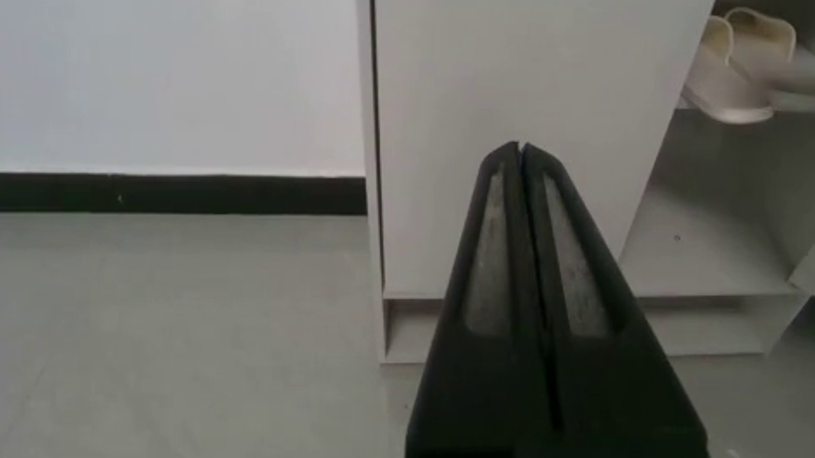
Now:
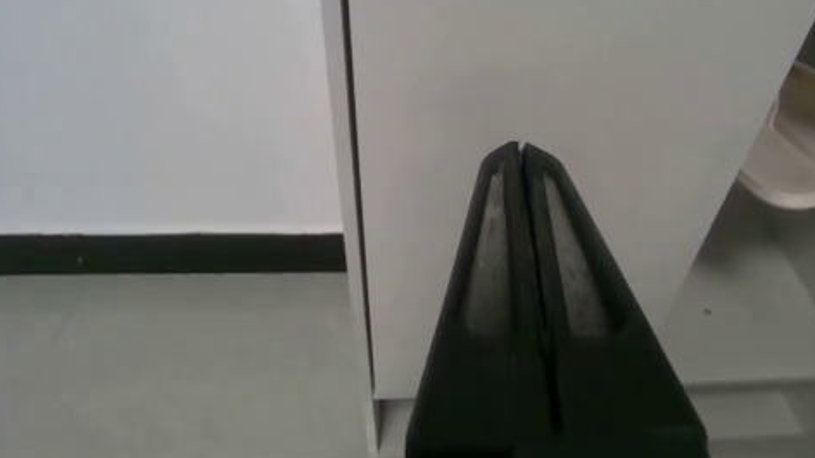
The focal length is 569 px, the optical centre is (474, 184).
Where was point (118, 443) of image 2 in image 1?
[159, 349]
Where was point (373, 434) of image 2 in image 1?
[382, 339]
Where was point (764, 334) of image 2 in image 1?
[725, 254]
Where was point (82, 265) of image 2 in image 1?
[120, 204]
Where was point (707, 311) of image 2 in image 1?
[676, 236]
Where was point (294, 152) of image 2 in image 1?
[312, 98]
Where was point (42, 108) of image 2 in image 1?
[93, 54]
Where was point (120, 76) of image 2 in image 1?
[162, 26]
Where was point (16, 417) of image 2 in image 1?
[70, 327]
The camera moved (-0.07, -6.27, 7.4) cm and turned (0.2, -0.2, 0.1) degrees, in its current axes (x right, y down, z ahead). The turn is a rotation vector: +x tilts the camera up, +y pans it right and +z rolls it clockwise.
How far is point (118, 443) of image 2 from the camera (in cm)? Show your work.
Same point in image 1: (159, 349)
Lens distortion: small
Corrected for the turn = (159, 349) rotated by (-0.2, 0.2, -0.1) degrees = (162, 351)
Parallax in y = 351 - 443 = -92 px
Pixels from centre = 351 - 184 = 167 px
Depth = (focal length * move down - pixels from centre * move ahead) / parallax = (569 * (-6.27) - 167 * 7.4) / (-92) = (-3567.63 - 1235.8) / (-92) = -4803.43 / (-92) = 52.2 cm
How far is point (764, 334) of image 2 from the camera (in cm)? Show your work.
Same point in image 1: (725, 254)
Lens distortion: small
Corrected for the turn = (725, 254) rotated by (-0.2, 0.2, -0.1) degrees = (728, 256)
Parallax in y = 256 - 334 = -78 px
Pixels from centre = 256 - 184 = 72 px
Depth = (focal length * move down - pixels from centre * move ahead) / parallax = (569 * (-6.27) - 72 * 7.4) / (-78) = (-3567.63 - 532.8) / (-78) = -4100.43 / (-78) = 52.6 cm
